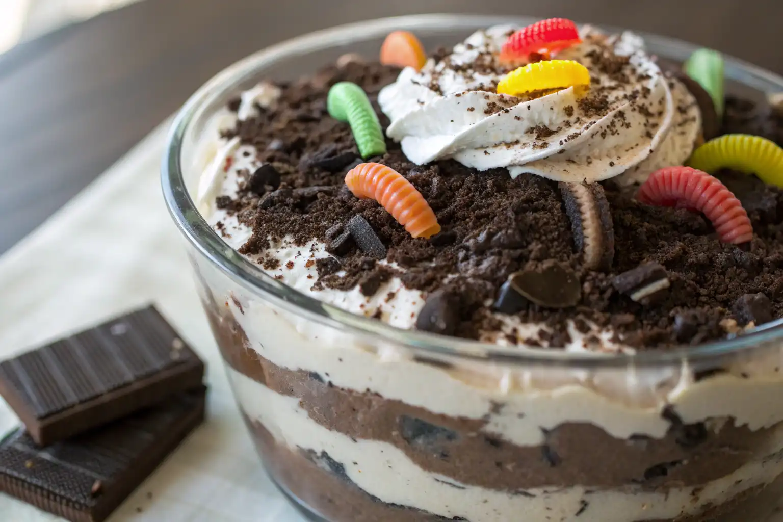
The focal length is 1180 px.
Question: The orange gummy worm at column 394, row 197: less than 100mm from camera?
A. No
B. Yes
Answer: A.

Question: Calculate the distance from the green gummy worm at column 357, row 118 to the red gummy worm at column 698, row 200.
A. 52mm
B. 210mm
C. 105mm
Answer: C.

Question: Calculate the distance from the yellow gummy worm at column 544, row 77 to the white whipped cream swirl at column 545, row 122. No need to be exact.
Answer: 14mm.

Question: What's the z-distance of the white whipped cream swirl at column 545, row 122 from the camera?
A. 346mm
B. 210mm
C. 942mm
D. 571mm
Answer: A.

